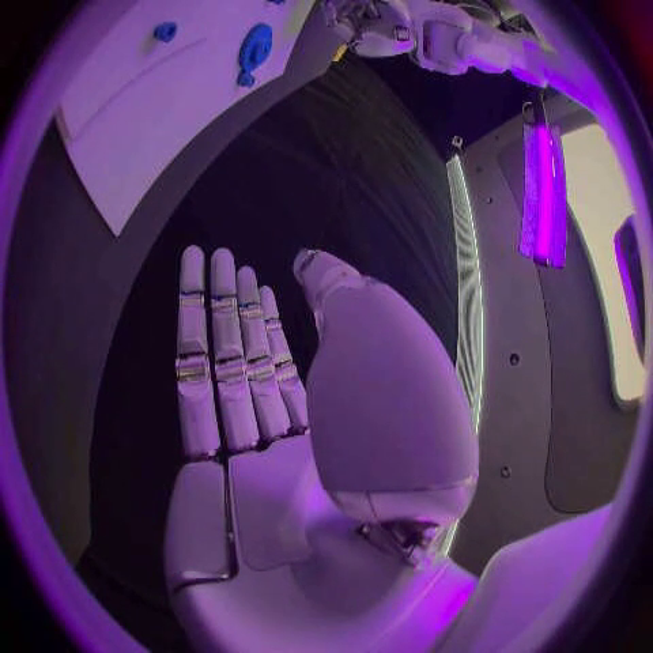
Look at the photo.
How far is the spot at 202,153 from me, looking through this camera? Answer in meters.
Estimated at 0.194 meters.

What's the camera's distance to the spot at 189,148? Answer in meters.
It's roughly 0.162 meters from the lens.

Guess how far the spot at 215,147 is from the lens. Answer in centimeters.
22.0 centimeters from the camera.

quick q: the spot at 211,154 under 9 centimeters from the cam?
no

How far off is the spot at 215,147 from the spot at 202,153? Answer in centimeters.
It's about 4.0 centimeters.

